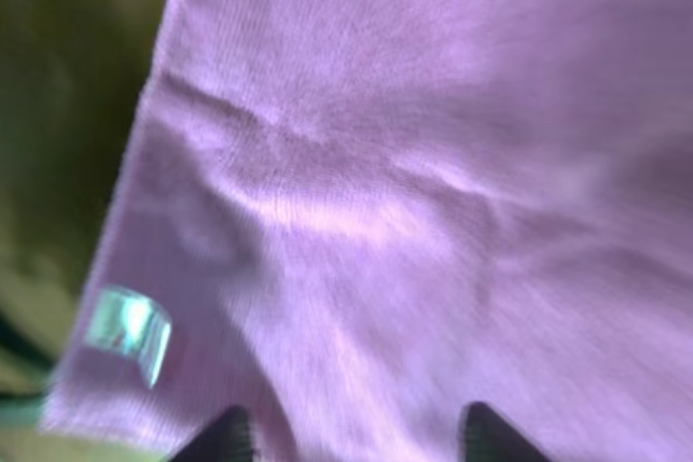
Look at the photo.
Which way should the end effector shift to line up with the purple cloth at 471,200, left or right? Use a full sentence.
Measured against the claw, the purple cloth at 471,200 lies right.
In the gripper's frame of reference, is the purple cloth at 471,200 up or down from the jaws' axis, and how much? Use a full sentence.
The TCP, moving up or down in the tool frame to center on the purple cloth at 471,200, needs to go 2.0 cm up.
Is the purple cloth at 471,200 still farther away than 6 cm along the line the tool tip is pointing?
Yes
